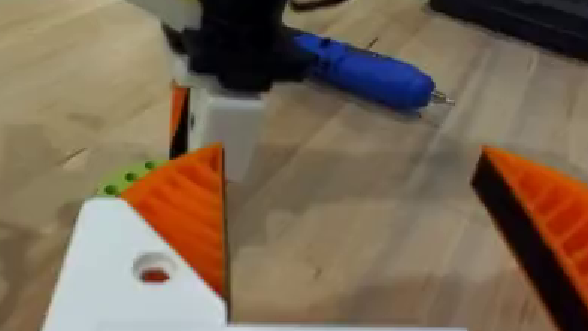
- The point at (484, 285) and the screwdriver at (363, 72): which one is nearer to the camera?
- the point at (484, 285)
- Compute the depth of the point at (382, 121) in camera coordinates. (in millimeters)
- 544 mm
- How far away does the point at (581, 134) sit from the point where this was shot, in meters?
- 0.592 m
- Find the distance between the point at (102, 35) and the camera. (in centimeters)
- 57.7 cm
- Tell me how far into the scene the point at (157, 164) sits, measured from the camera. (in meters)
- 0.429 m
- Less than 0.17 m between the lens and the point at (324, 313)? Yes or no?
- no
